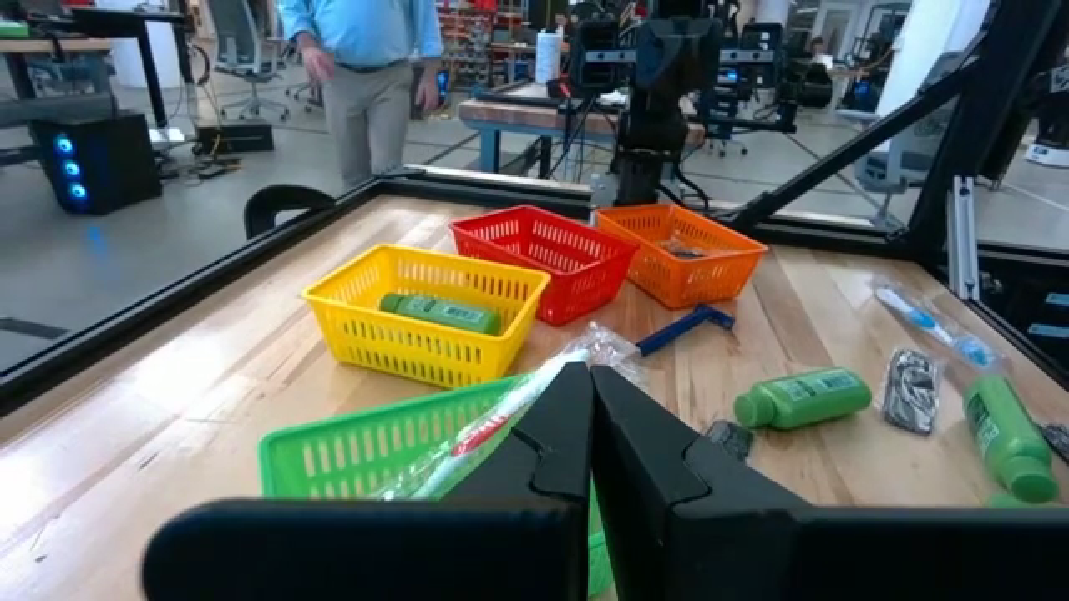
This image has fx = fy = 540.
For my lab report, what is the width of the green bottle at column 792, row 401? (Unit: inches)
~1.3 inches
Of the orange basket at column 685, row 282 and the green bottle at column 792, row 401, which one is farther from the camera?
the orange basket
